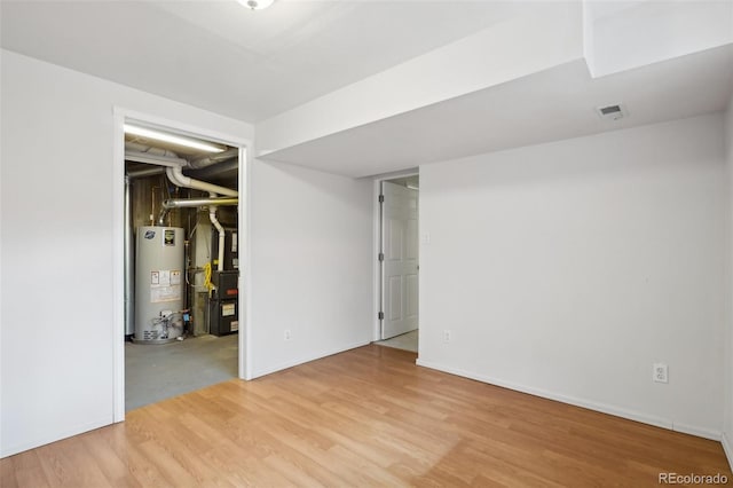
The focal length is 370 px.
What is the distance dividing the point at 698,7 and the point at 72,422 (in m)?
4.06

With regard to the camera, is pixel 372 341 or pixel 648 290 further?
pixel 372 341

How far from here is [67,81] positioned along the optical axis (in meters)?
2.35

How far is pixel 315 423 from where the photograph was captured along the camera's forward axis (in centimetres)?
253

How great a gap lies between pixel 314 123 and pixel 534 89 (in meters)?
1.57

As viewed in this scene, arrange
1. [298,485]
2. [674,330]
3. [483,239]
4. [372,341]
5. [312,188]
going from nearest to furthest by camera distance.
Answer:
[298,485]
[674,330]
[483,239]
[312,188]
[372,341]

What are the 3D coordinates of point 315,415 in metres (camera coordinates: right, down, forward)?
(-0.37, 1.23, 2.65)

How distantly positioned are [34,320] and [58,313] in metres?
0.12

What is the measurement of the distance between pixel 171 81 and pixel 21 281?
1.54 m

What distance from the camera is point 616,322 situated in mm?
2652

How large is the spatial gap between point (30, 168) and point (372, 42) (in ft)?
7.04

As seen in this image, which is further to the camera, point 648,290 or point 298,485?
point 648,290

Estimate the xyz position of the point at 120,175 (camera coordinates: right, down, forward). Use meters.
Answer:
(-1.71, -0.48, 2.58)

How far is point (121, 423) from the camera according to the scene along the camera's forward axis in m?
2.51

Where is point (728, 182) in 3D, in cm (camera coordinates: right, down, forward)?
(212, -36, 217)

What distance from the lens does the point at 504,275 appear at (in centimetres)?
321

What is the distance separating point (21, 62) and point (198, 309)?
12.2 ft

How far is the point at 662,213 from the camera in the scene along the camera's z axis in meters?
2.49

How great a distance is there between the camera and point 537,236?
3027mm

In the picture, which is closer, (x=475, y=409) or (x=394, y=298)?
(x=475, y=409)

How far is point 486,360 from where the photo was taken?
3.31 meters

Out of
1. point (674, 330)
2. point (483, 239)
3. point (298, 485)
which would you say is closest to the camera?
point (298, 485)

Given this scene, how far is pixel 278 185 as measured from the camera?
361 centimetres
